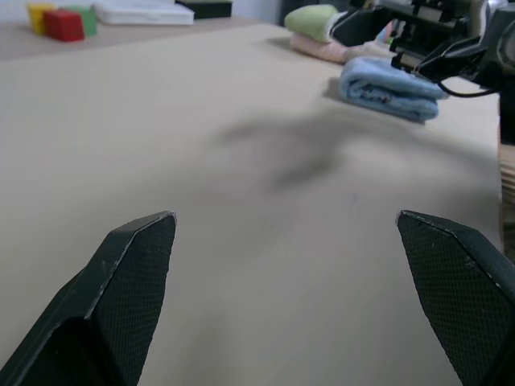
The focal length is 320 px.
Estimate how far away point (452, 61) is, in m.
0.219
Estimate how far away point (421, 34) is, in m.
0.263
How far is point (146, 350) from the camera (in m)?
0.074
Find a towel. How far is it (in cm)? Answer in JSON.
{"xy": [371, 84], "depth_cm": 45.7}
